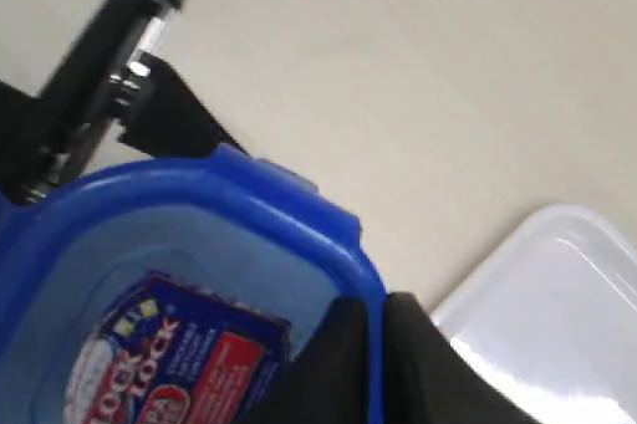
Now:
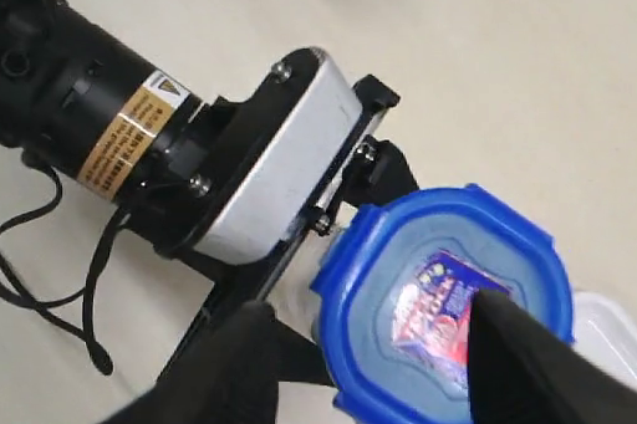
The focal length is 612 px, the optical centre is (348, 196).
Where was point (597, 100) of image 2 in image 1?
out of view
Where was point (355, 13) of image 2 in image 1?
out of view
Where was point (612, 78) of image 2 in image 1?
out of view
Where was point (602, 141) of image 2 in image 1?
[579, 1]
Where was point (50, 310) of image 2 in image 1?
out of view
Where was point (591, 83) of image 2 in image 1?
out of view
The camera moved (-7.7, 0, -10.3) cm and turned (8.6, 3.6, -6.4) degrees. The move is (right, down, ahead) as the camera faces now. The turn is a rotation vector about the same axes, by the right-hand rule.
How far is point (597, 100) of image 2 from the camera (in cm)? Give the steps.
Match in image 1: out of view, so can't triangulate
Depth ≈ 47.4 cm
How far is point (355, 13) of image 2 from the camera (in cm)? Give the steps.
Match in image 1: out of view, so can't triangulate
Depth ≈ 45.2 cm
